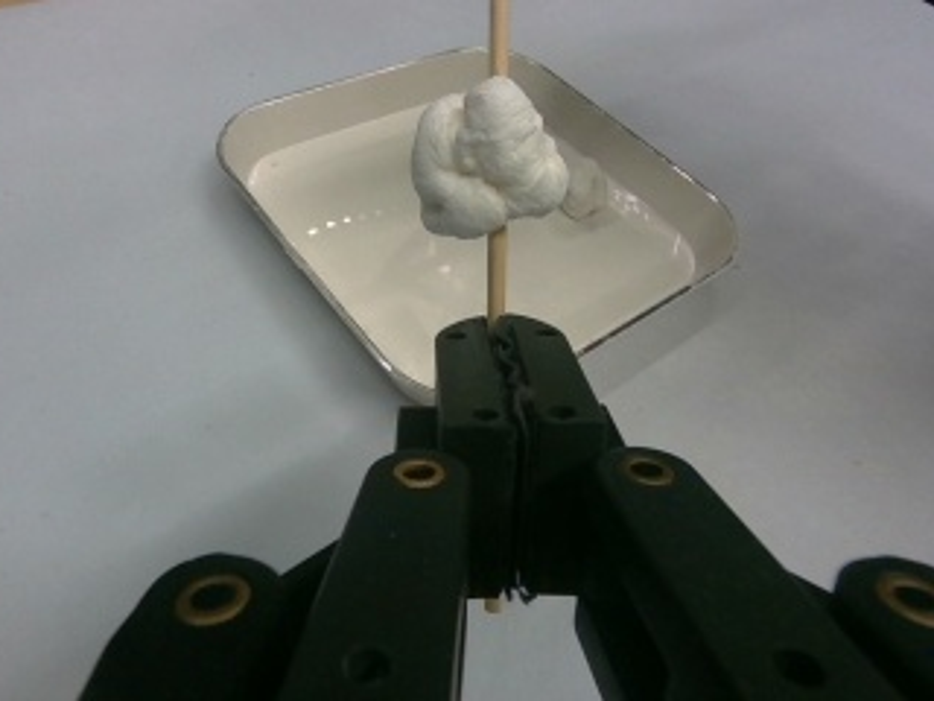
more distant: the tray or the lumpy white marshmallow at (488, 167): tray
the lumpy white marshmallow at (488, 167) span across (millimetres): 26
